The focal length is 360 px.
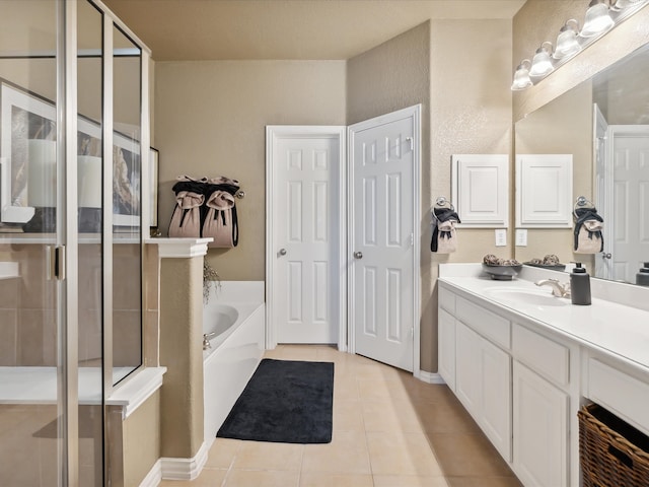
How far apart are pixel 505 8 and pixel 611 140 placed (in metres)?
1.46

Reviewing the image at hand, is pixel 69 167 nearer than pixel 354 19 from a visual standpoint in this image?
Yes

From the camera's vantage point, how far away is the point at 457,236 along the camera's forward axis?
2701 millimetres

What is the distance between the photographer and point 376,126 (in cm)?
301

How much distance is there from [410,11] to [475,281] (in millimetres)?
2002

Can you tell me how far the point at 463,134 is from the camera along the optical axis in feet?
8.76

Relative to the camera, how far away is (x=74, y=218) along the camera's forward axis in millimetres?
1118

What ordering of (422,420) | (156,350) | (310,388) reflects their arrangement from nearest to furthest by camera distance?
(156,350) < (422,420) < (310,388)

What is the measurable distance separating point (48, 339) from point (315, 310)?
2553mm

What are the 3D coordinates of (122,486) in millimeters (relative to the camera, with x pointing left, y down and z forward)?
(744, 893, 1309)

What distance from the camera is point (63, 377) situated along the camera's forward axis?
42.6 inches

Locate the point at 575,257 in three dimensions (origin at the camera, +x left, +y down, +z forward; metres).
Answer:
(-1.41, 0.08, 2.00)

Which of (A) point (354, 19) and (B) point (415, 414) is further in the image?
(A) point (354, 19)

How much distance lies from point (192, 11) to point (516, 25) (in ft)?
7.80

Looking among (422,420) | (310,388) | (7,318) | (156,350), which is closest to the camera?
(7,318)

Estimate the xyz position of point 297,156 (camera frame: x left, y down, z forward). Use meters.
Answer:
(0.26, -0.84, 3.44)

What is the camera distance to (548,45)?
7.13 feet

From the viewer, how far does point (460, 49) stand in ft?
8.74

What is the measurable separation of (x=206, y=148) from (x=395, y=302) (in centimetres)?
226

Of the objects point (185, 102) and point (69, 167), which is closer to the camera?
point (69, 167)

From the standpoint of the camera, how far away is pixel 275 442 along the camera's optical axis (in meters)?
1.89

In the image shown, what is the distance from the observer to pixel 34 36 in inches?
38.6

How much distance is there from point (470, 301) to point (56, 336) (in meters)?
1.91
